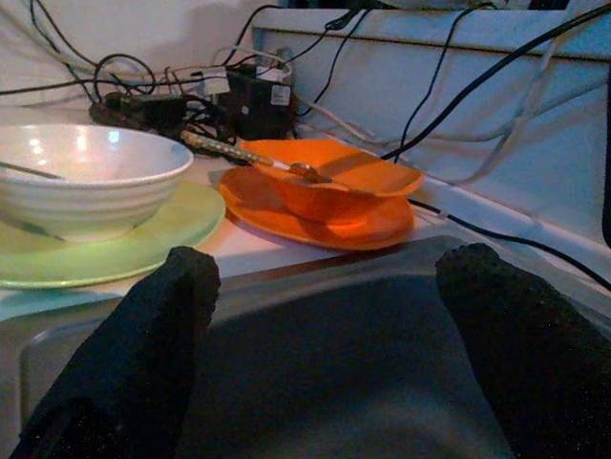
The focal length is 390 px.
Question: checking depth order, the point at 105,222 or the point at 579,24 nearer the camera?
Answer: point at 105,222

Question: Tell me how far into the scene the point at 592,169 sits, measured from the camera. I need it in metres.
Answer: 0.357

Question: The point at 480,274 is how far from the camera (metres)?
Answer: 0.086

Question: how far between the point at 165,61 and the point at 105,222
I need it in metres.
Answer: 0.602

Question: Tell me how much more distant the point at 165,61 is than the point at 569,309. I need it in metres.
Answer: 0.690

